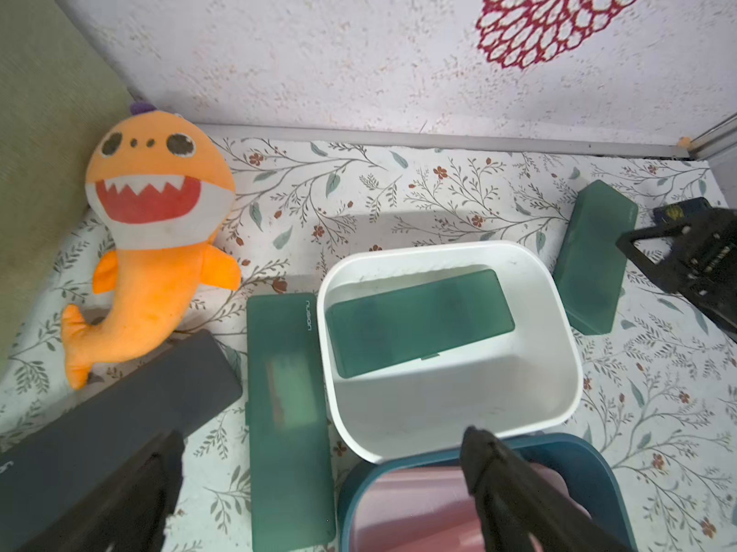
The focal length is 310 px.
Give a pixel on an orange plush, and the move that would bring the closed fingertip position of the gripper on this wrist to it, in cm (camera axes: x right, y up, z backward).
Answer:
(155,229), offset (-15.1, 8.3, -12.2)

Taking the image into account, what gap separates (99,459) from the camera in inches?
8.48

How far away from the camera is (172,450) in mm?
82

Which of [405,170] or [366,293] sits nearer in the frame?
[366,293]

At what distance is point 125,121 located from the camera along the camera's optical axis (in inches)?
8.87

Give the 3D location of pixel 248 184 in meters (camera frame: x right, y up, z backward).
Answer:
(-0.135, 0.096, -0.330)

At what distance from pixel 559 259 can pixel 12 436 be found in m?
0.57

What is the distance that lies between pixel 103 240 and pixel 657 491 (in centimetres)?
62.0

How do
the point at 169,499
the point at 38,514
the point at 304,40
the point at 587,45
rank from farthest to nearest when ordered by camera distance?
the point at 587,45, the point at 304,40, the point at 38,514, the point at 169,499

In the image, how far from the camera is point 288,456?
25.8 centimetres

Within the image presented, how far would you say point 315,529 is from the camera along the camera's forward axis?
0.25 m

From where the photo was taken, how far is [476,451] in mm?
86

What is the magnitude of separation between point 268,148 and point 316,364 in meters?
0.24

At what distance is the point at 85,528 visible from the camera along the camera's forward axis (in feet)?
0.18

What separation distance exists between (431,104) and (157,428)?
1.436ft

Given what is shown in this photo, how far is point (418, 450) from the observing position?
25.3 centimetres

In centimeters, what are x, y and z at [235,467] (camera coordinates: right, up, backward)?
(-11.7, -15.7, -26.0)
